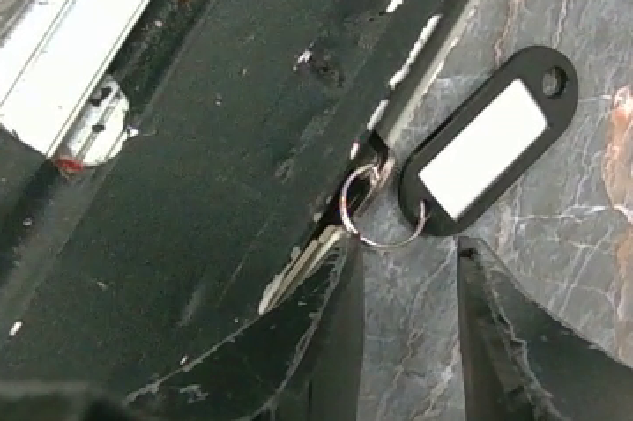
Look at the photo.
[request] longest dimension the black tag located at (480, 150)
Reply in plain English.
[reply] The physical length of the black tag located at (480, 150) comes to roughly 5cm.
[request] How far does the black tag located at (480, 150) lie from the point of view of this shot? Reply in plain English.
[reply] Looking through the camera, the black tag located at (480, 150) is about 16cm away.
